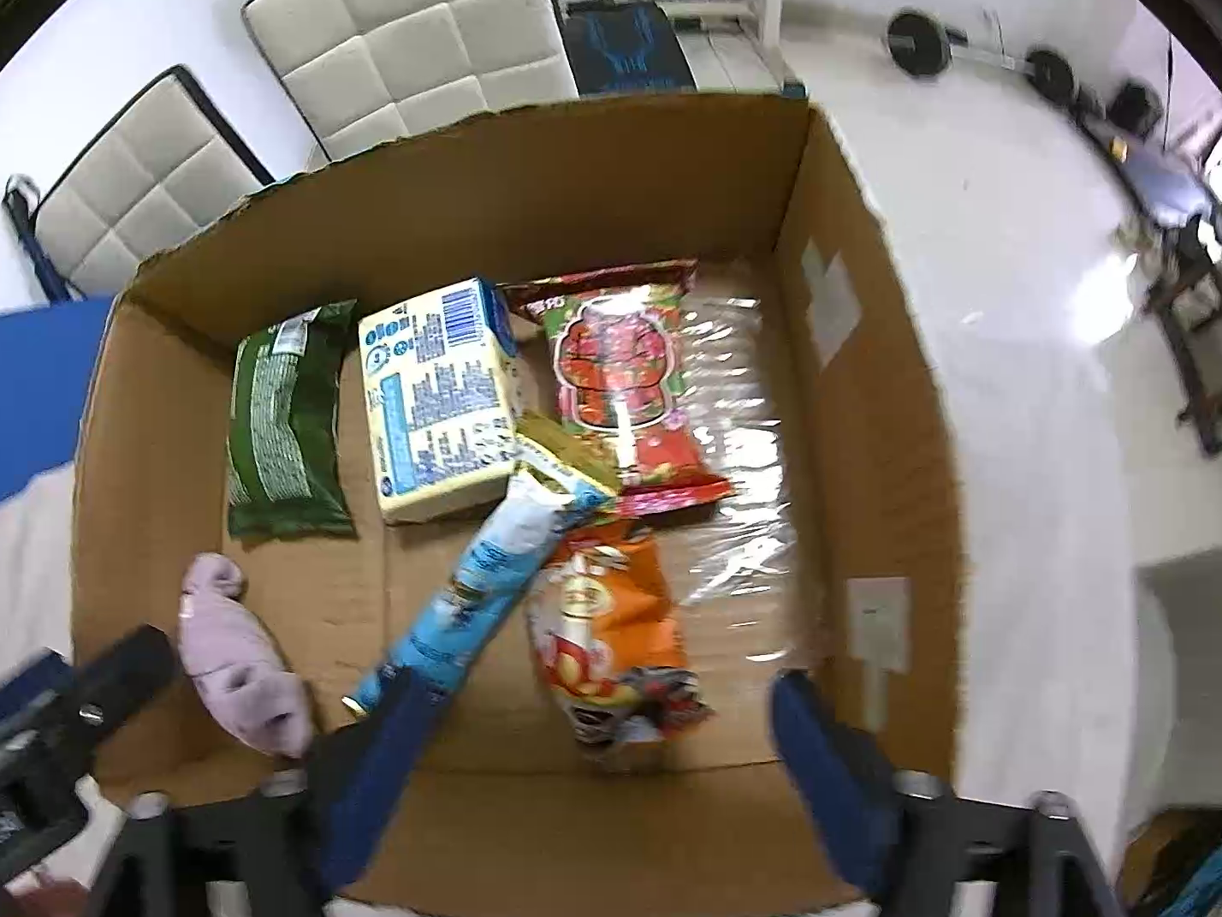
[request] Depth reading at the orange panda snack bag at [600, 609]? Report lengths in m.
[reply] 0.162 m.
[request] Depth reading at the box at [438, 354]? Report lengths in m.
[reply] 0.183 m.
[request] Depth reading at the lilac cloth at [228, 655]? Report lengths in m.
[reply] 0.186 m.
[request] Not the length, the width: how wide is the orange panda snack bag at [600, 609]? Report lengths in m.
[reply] 0.047 m.
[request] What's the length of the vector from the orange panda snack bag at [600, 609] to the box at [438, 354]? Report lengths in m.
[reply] 0.111 m.
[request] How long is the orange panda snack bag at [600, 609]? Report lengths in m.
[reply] 0.074 m.
